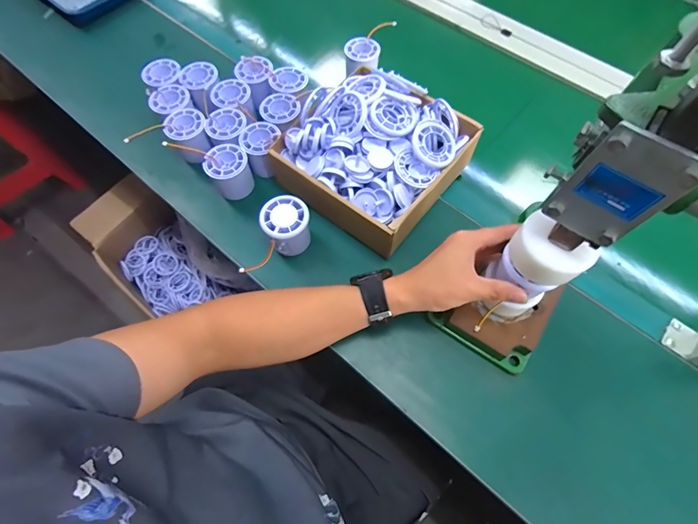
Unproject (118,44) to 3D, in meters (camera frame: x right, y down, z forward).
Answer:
(-0.467, -0.441, 0.737)

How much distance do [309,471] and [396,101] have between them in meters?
0.498

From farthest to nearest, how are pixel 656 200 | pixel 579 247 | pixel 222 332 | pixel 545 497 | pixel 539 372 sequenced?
pixel 539 372, pixel 545 497, pixel 222 332, pixel 579 247, pixel 656 200

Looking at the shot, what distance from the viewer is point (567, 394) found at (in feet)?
1.458

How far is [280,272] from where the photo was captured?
0.472m

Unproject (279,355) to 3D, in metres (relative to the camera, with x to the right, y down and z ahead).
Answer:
(-0.075, 0.100, 0.392)

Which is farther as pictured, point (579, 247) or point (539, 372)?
point (539, 372)

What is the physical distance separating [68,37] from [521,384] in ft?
3.309

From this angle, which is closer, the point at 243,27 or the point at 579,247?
the point at 579,247

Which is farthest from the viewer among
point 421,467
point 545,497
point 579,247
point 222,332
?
point 421,467

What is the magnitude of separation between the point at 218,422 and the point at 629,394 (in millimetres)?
498

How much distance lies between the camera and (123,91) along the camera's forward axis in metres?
0.858

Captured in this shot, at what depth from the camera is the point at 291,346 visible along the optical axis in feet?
1.281

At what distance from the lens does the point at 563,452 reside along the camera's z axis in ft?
1.380

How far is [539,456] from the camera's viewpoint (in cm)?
43.0

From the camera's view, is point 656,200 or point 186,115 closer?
point 656,200

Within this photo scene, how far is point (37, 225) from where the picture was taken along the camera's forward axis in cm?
124.5

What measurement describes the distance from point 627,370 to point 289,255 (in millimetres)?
425

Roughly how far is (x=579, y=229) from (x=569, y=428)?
0.288 meters

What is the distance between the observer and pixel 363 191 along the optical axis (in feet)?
1.414

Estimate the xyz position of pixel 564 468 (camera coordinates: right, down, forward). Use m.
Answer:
(0.245, 0.234, 0.413)

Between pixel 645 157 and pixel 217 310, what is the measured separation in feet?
1.173

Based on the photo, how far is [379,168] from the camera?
0.436 metres
